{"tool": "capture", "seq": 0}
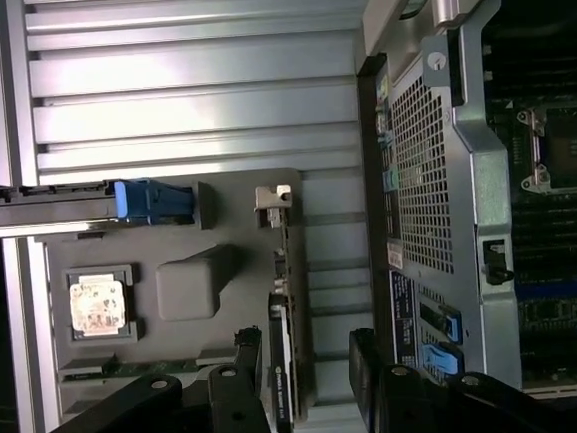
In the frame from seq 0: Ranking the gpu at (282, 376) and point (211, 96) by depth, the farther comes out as point (211, 96).
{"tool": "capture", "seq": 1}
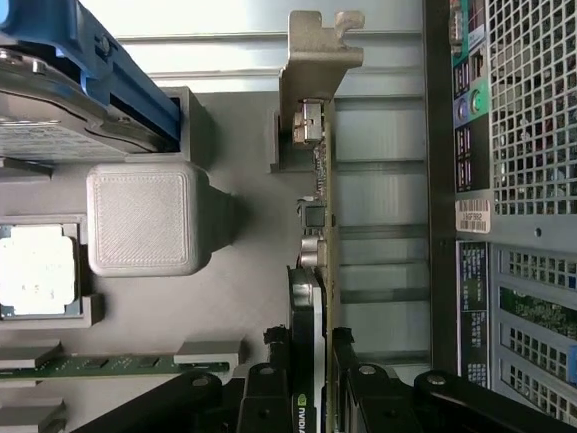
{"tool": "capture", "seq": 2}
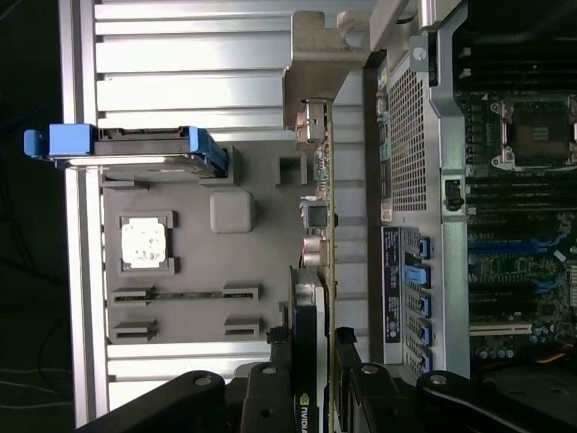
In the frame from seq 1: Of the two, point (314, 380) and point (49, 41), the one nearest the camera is point (49, 41).
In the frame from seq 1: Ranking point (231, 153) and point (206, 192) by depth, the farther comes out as point (231, 153).
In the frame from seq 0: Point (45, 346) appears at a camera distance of 340 mm.
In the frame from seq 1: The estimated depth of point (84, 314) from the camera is 225 mm.
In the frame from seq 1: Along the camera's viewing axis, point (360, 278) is 245 mm out.
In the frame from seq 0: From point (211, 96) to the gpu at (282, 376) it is 233 mm.
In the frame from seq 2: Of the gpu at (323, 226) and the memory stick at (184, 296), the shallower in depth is the gpu.
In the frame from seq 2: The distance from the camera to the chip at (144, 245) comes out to 395 mm.
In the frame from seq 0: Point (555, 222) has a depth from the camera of 321 mm.
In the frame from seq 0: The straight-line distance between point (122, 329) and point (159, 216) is 148 mm.
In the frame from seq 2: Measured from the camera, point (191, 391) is 93 mm away.
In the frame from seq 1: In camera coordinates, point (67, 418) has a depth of 236 mm.
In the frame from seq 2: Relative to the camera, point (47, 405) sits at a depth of 1247 mm.
